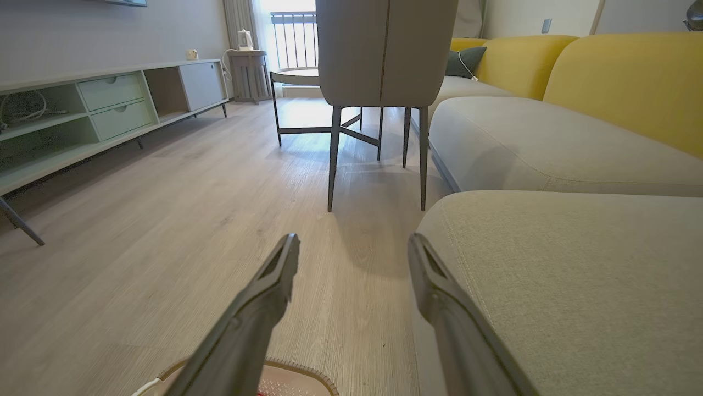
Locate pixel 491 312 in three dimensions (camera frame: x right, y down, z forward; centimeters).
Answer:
(14.7, 12.0, 28.1)

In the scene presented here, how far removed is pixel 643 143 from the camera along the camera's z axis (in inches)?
27.26

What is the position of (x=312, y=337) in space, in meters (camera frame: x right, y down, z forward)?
(-0.088, 0.325, 0.625)

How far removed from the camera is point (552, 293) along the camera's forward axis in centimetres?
27.7

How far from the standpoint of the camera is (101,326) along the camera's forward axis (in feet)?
2.156

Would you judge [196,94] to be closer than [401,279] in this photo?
No

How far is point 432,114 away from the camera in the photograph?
1.652m

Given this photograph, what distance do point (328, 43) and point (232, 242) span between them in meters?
0.727

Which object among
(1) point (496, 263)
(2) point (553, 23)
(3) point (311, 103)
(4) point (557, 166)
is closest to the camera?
(1) point (496, 263)

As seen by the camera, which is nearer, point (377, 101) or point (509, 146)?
point (509, 146)

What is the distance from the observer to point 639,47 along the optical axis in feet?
3.249

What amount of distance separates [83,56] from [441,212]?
2353mm

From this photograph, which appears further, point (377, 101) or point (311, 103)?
point (311, 103)

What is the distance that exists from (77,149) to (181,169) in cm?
47.8

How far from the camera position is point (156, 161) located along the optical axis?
1.674 m

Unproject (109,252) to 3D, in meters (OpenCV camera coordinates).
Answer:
(-0.832, 0.194, 0.914)

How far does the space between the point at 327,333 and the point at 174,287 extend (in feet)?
1.554

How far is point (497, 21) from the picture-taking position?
9.240 ft

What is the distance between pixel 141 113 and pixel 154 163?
13.22 inches

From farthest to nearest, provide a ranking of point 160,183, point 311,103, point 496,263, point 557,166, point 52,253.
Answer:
point 311,103 > point 160,183 > point 52,253 > point 557,166 > point 496,263

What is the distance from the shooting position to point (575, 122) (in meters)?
0.883

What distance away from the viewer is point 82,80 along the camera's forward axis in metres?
1.308

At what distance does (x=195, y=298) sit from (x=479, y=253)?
0.734m
